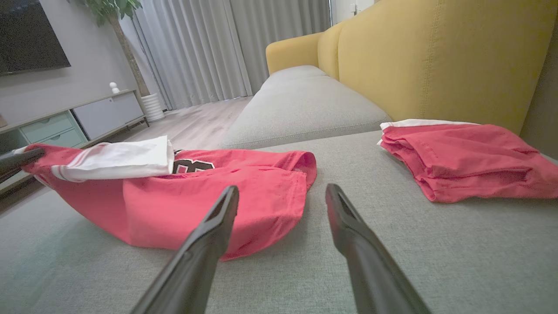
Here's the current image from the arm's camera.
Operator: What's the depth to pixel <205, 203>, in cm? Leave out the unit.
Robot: 24.7
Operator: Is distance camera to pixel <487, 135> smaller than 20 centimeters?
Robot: no
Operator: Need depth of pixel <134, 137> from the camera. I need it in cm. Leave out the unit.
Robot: 249.5
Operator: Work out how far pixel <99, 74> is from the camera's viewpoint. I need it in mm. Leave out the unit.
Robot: 2549
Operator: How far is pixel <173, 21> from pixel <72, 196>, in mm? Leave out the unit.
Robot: 3940
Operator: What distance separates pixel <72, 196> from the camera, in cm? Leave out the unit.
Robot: 26.9
